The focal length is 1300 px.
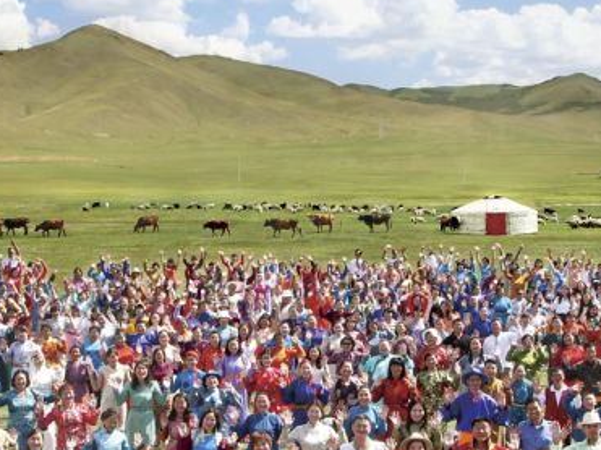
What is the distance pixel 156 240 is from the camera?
200ft

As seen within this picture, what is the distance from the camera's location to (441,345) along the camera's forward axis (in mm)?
20426

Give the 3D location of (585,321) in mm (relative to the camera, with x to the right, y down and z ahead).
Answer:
(5118, 1725, 23007)

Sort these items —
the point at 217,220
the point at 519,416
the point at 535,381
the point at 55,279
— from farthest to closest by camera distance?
the point at 217,220, the point at 55,279, the point at 535,381, the point at 519,416

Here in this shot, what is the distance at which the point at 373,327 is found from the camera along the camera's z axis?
69.7 feet

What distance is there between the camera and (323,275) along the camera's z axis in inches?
1251

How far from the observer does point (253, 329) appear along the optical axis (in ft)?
69.4

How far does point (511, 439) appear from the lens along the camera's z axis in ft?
50.6

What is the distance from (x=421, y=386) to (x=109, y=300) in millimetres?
11557

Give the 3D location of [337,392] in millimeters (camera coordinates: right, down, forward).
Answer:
(474, 2129, 16349)

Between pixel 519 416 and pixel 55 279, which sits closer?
pixel 519 416

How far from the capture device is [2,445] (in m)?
13.6

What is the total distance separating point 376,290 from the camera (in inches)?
1127

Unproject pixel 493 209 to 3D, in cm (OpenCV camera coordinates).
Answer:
(919, -72, 6163)

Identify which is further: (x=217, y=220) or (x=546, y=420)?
(x=217, y=220)

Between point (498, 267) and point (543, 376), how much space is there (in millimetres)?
18958

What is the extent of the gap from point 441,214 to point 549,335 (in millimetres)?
53534

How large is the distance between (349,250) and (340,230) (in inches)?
410

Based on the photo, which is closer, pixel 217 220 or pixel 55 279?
pixel 55 279

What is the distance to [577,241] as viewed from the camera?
5900 centimetres

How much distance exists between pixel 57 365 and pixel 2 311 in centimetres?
501

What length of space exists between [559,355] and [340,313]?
5.90m

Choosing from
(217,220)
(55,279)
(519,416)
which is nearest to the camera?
(519,416)
